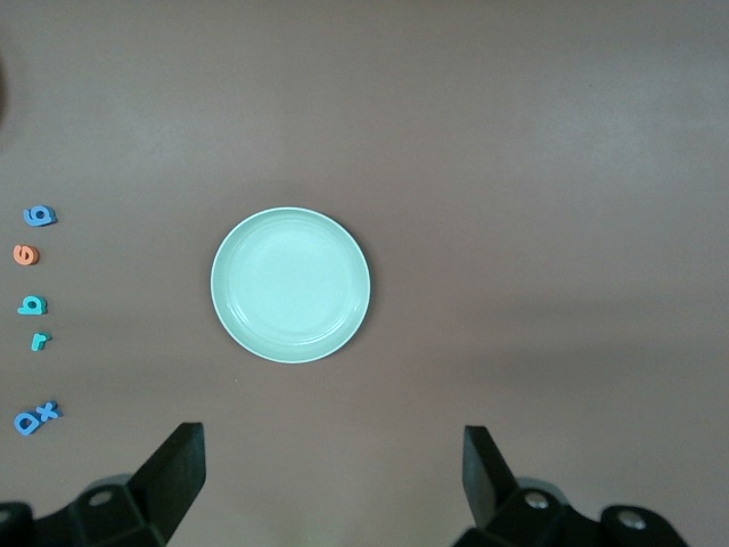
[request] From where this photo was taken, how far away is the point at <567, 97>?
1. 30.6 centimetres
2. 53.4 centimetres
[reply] 2.
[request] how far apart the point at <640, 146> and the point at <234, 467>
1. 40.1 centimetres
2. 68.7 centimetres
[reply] 2.
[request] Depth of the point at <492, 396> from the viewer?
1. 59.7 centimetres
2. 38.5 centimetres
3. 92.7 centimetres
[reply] 1.
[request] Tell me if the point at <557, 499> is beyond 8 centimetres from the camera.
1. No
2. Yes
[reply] 2.
